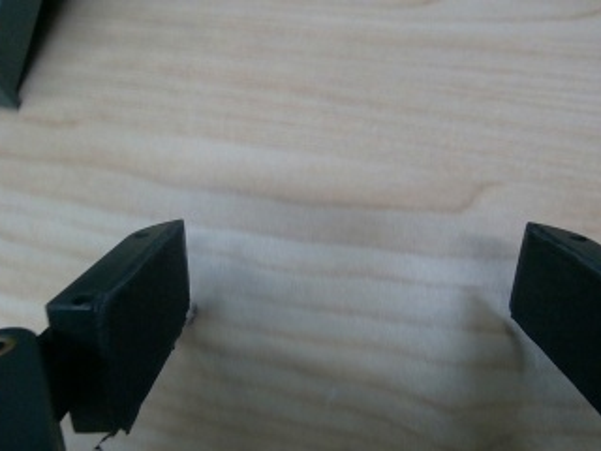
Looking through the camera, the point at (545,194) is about 12.2 cm away.
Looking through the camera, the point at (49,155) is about 13.1 cm away.
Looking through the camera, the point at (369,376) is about 9.7 cm away.
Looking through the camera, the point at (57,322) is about 6.2 cm away.
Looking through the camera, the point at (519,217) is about 11.8 cm away.
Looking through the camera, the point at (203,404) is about 9.5 cm away.
